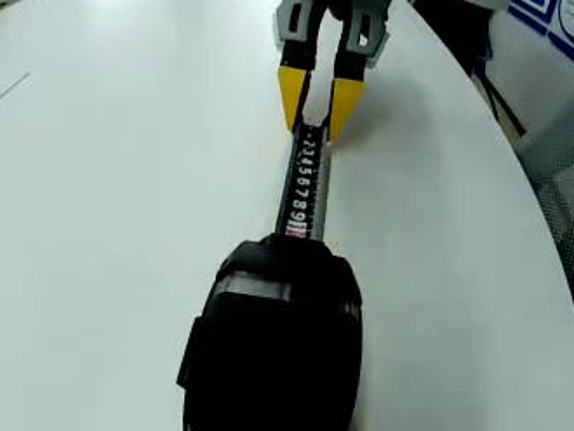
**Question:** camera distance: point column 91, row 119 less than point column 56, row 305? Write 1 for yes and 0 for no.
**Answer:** 0

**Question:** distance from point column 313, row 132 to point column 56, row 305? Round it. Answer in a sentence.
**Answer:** The distance separating point column 313, row 132 and point column 56, row 305 is roughly 22 centimetres.

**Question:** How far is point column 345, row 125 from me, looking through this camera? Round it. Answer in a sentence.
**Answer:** The depth of point column 345, row 125 is 30 centimetres.

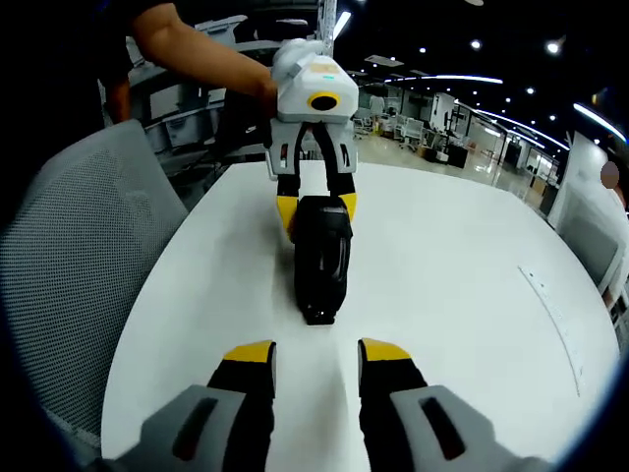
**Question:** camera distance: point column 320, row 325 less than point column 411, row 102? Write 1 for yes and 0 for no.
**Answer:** 1

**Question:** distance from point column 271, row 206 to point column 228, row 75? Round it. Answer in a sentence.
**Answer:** The distance separating point column 271, row 206 and point column 228, row 75 is roughly 22 centimetres.

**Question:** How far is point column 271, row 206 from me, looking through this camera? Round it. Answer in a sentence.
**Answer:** The depth of point column 271, row 206 is 34 centimetres.

